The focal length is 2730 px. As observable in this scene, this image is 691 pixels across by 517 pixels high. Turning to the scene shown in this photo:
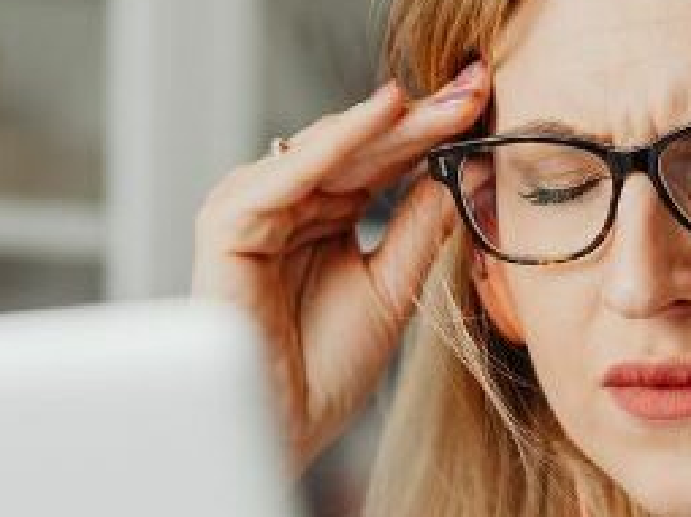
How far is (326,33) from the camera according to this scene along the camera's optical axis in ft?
9.96

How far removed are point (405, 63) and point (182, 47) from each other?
1.28 m

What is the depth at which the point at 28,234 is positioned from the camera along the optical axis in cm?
273

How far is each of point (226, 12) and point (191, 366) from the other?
7.04ft

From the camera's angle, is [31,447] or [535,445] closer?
[31,447]

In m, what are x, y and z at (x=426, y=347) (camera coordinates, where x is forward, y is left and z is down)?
(1.55, -0.05, 0.05)

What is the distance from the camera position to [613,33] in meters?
1.32

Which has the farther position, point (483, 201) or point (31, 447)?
point (483, 201)

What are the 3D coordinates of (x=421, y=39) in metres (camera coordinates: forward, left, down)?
(1.45, -0.04, -0.12)

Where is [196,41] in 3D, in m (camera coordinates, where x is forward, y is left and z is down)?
(2.76, 0.15, -0.22)

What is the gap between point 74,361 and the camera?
659 mm

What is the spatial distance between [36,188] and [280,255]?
1.33 metres

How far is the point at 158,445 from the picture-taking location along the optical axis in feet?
2.16

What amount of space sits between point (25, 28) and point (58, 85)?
0.07m

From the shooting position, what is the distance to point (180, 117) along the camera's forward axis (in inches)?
108

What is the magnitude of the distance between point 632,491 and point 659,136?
0.17 meters

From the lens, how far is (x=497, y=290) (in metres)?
1.46

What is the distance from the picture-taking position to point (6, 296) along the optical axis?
289 cm

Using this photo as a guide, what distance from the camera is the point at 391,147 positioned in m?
1.44

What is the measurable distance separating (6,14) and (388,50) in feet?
4.96
